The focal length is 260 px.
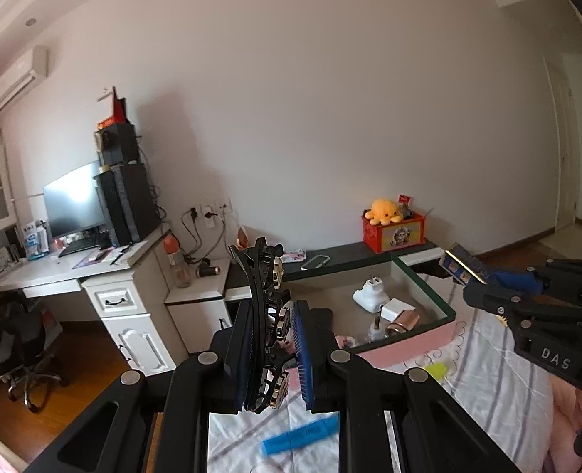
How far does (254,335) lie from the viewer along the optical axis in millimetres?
99

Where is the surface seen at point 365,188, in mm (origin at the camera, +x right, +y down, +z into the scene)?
(436, -279, 1434)

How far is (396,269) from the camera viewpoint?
20.00 inches

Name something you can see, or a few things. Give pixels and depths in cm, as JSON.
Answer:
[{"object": "storage box", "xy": [426, 289], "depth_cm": 39.3}, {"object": "blue marker", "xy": [302, 437], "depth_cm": 22.3}]

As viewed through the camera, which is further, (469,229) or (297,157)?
(469,229)

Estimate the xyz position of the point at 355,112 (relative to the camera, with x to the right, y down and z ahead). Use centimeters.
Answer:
(37.5, -69.5, 129.9)

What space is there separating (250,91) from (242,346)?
4.581 feet

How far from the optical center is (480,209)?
1584 millimetres

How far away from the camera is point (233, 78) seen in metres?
1.168

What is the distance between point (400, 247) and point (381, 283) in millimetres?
1017

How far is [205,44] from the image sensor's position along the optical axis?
42.47 inches

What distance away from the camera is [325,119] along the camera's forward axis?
1.295 metres

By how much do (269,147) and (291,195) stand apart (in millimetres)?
290

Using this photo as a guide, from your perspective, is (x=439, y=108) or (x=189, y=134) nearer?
(x=189, y=134)

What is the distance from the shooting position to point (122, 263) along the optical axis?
83.7 centimetres

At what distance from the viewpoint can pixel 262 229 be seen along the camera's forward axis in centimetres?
143.4

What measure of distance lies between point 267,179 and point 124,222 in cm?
76.4

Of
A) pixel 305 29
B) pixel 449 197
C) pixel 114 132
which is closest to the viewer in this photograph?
pixel 114 132
